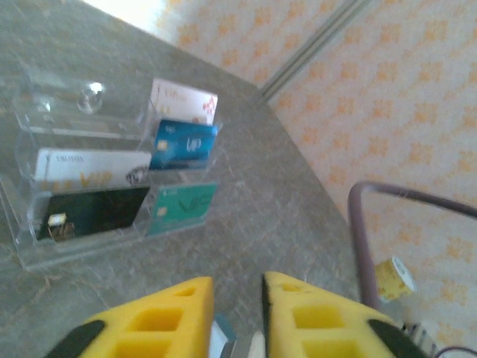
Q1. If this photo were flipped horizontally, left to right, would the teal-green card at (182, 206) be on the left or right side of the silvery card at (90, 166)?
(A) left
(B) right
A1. (A)

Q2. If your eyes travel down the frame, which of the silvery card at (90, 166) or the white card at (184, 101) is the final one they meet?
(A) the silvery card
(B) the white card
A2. (A)

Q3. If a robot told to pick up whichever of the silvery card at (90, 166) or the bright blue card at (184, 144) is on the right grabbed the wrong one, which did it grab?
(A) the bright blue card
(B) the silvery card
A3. (B)

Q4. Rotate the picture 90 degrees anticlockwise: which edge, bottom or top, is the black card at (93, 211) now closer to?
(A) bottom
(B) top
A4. (A)

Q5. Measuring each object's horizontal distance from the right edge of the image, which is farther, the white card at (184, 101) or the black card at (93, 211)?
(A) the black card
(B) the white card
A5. (A)

